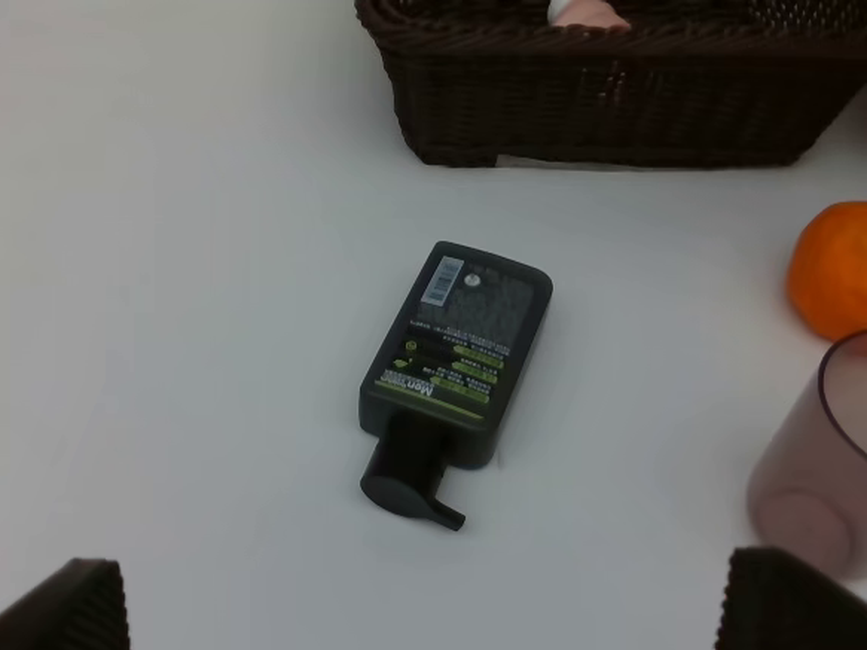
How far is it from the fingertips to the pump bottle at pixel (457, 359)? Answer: 12in from the fingertips.
